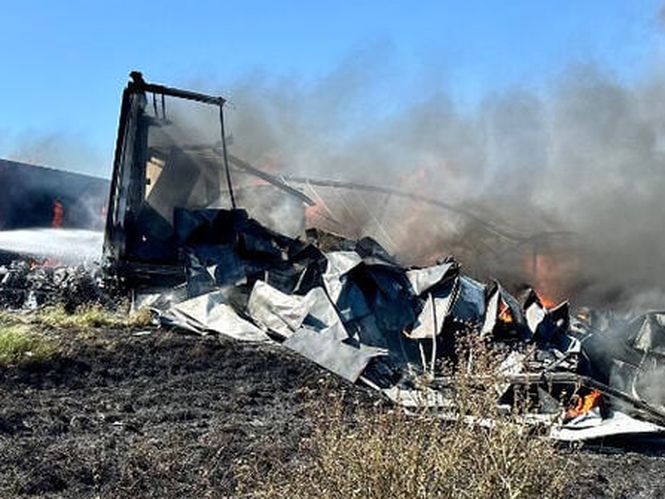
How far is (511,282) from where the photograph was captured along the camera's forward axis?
47.8ft

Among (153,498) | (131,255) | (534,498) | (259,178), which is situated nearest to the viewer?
(534,498)

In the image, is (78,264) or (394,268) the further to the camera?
(78,264)

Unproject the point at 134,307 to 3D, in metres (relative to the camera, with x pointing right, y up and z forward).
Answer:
(-2.33, -0.70, 11.34)

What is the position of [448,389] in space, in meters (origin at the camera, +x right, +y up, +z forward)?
(1.05, -1.26, 8.39)

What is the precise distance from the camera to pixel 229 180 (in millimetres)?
12729

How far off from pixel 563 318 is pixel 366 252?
8.25 ft

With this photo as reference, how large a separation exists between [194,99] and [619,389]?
6526 millimetres

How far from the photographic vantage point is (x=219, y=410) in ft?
27.0

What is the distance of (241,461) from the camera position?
6.69 meters

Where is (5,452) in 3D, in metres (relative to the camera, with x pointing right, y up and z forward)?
(-2.32, -1.45, 6.77)

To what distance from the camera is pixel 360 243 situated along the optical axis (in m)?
11.6

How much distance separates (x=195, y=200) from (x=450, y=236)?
4.97m

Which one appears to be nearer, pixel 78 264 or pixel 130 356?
pixel 130 356

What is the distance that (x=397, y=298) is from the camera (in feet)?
33.7

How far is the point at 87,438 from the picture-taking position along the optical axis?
7.24 meters

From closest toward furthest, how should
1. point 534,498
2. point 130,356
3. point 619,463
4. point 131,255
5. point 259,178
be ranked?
point 534,498
point 619,463
point 130,356
point 131,255
point 259,178

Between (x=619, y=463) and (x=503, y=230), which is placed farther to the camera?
(x=503, y=230)

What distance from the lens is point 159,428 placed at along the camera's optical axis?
25.1 feet

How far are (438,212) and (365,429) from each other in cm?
1225

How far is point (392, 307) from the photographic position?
1022 cm

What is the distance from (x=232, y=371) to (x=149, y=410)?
138cm

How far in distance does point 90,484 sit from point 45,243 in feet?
27.9
